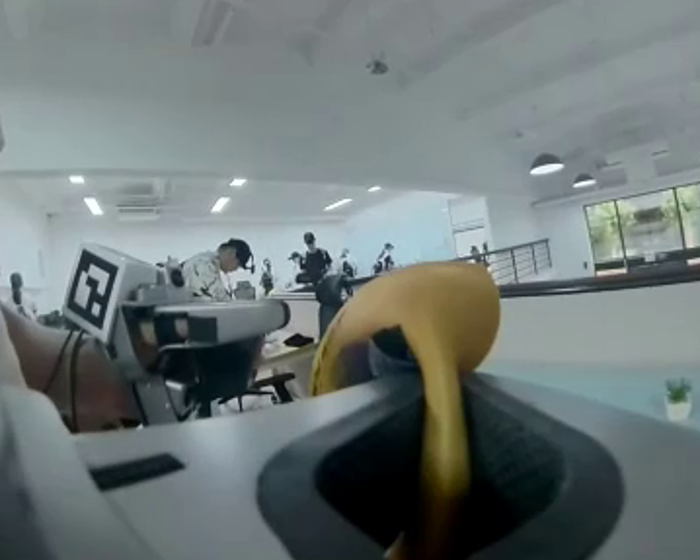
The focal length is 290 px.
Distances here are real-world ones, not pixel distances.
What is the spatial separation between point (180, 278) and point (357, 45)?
367.8 cm

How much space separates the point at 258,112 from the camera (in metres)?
2.91

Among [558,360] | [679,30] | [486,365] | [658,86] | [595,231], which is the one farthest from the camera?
[595,231]

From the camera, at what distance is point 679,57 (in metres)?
1.65

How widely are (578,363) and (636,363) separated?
19.1 cm

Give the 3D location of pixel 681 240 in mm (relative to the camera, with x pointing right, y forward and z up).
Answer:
(7115, 3723, 519)

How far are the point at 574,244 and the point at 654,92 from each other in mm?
3977

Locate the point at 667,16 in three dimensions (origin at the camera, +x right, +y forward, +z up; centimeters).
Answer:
(363.7, 121.2, 319.1)

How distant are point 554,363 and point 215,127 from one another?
330.1 cm

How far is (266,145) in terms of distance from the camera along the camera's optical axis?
301.0 centimetres

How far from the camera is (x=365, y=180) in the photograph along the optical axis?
3714 mm

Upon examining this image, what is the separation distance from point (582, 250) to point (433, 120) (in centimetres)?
487.2

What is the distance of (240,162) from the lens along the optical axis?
9.528ft

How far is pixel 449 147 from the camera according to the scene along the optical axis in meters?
4.46

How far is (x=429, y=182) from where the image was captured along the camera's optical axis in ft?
14.16

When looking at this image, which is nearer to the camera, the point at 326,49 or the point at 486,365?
the point at 486,365

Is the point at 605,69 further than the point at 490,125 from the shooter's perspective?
No

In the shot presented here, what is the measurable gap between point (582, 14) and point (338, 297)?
4.11 metres

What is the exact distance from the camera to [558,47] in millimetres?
2456

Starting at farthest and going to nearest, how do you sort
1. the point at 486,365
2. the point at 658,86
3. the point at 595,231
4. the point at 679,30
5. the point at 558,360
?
the point at 595,231 > the point at 658,86 > the point at 679,30 > the point at 486,365 > the point at 558,360

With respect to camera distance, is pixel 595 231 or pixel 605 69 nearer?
pixel 605 69

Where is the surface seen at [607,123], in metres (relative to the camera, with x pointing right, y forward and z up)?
(5.035, 3.791, 3.083)

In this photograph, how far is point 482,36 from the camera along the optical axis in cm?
249.2
